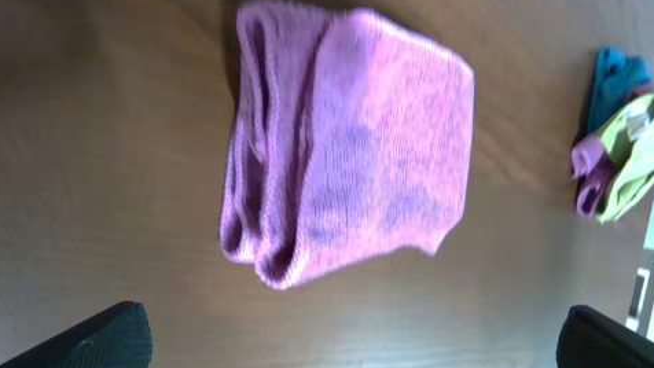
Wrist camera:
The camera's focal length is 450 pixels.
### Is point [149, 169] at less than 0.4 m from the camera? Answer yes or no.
Yes.

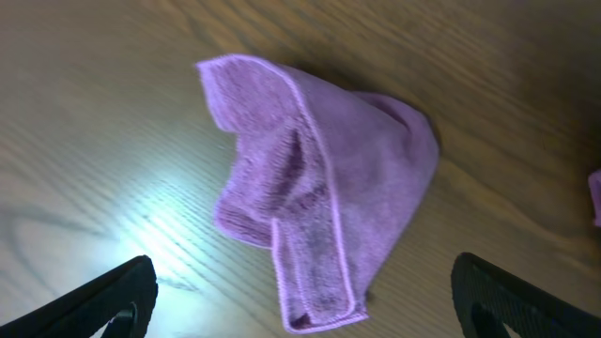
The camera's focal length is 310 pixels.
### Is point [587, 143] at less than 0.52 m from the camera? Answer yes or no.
Yes.

